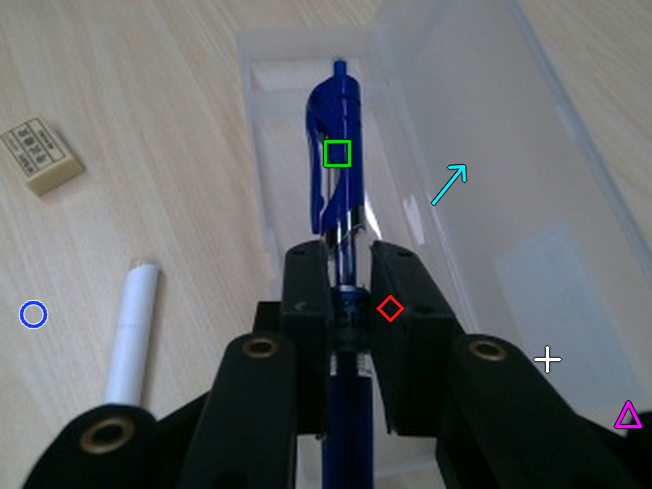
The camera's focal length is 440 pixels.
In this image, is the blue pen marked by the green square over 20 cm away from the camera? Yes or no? No
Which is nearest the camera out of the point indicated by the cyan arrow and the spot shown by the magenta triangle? The spot shown by the magenta triangle
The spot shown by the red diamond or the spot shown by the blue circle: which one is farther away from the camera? The spot shown by the blue circle
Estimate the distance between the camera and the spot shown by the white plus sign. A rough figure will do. 14 cm
